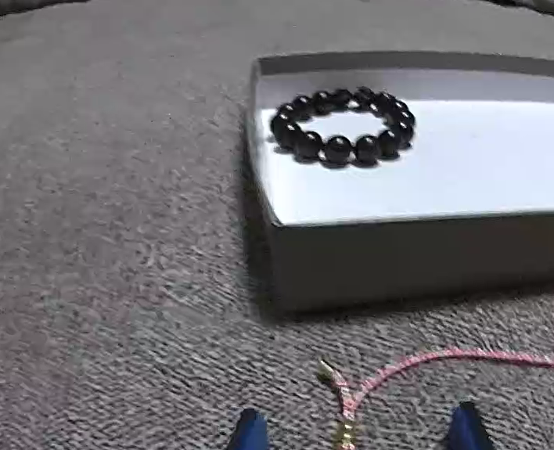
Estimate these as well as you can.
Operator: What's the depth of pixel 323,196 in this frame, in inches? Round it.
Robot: 9 in.
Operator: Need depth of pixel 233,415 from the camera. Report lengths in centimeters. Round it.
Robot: 13 cm.
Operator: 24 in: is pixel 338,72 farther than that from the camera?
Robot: No.
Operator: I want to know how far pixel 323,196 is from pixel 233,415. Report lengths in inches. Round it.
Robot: 5 in.
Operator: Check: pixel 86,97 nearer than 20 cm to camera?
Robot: No.
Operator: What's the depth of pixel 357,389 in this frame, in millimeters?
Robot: 131 mm.
